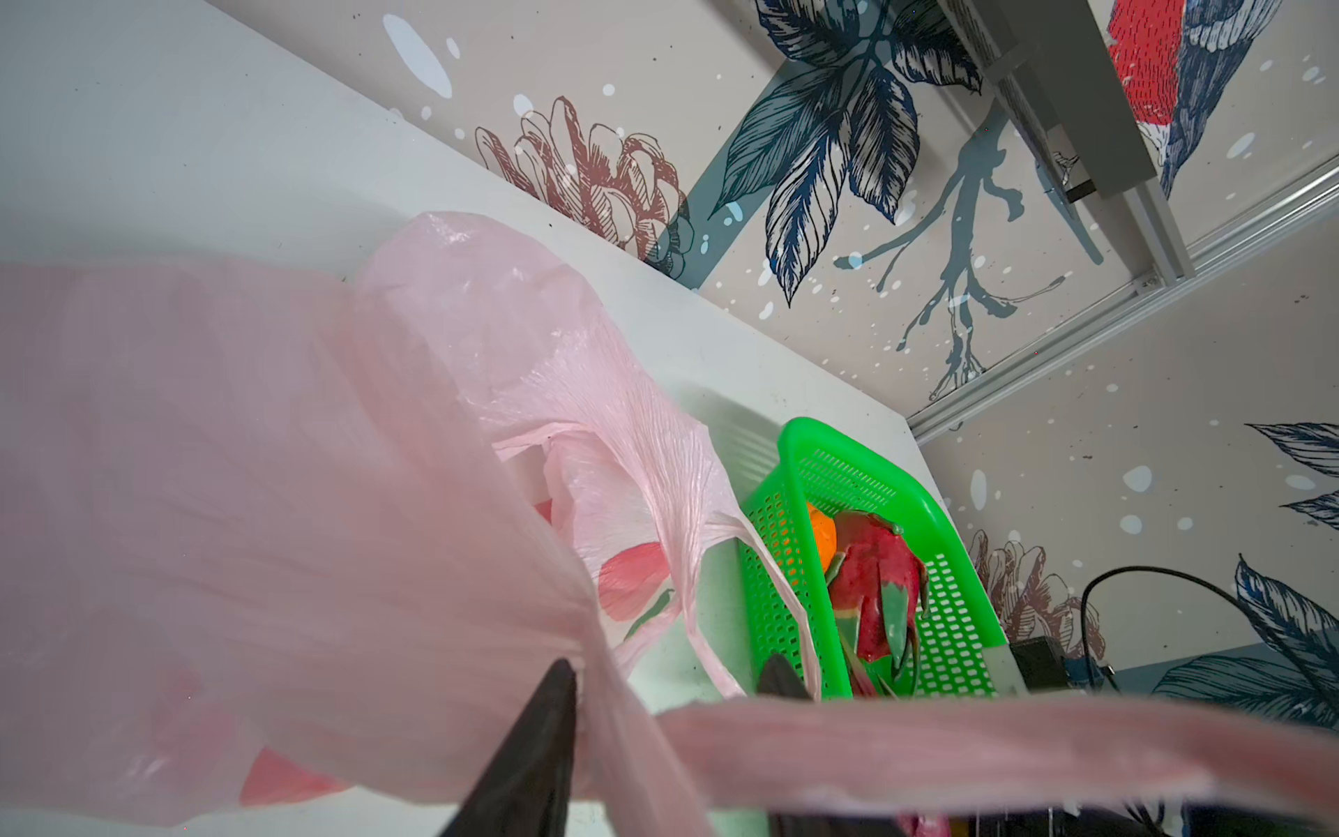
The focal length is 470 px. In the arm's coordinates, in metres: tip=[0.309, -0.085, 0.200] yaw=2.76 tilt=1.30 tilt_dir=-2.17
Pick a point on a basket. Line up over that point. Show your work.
Basket: pixel (830, 472)
Going straight down, the gripper lands at: (396, 797)
Offset right in the picture ≈ 0.287 m
Offset up in the picture ≈ 0.240 m
Picture right, in the arm's axes = (cos(yaw), sin(yaw)) = (cos(2.76), sin(2.76)) = (-0.928, 0.372)
Picture up, in the arm's axes = (-sin(yaw), cos(yaw)) = (-0.372, -0.928)
Move = offset right × picture right + offset up × picture up = 0.287 × (-0.928, 0.372) + 0.240 × (-0.372, -0.928) = (-0.356, -0.116) m
Target = tip + move = (0.309, -0.085) + (-0.356, -0.116) = (-0.047, -0.201) m
Length of the move = √((-0.356)² + (-0.116)²) = 0.374 m
Lined up before moving (within 0.02 m)? 0.374 ≥ 0.02, so no
